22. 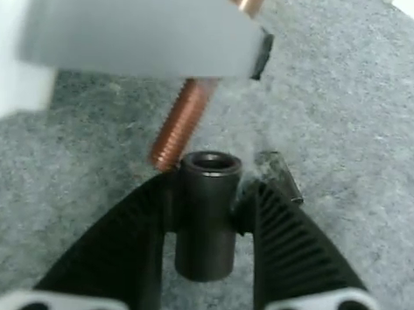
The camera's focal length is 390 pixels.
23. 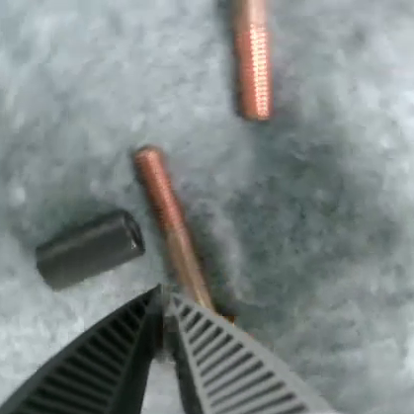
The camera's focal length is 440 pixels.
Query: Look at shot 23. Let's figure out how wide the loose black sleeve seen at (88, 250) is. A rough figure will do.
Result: 2cm
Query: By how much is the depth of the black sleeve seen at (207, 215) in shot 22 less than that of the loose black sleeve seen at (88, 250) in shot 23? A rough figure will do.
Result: 4cm
